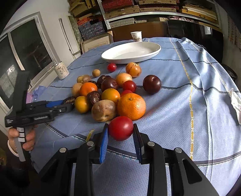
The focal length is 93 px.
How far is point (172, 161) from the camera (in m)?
0.055
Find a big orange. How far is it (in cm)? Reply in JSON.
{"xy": [131, 106], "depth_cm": 13.7}
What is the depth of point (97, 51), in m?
0.628
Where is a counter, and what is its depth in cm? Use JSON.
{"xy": [173, 105], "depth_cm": 14.9}
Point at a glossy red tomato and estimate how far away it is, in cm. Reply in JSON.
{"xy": [120, 130], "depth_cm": 10.6}
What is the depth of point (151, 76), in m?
0.179
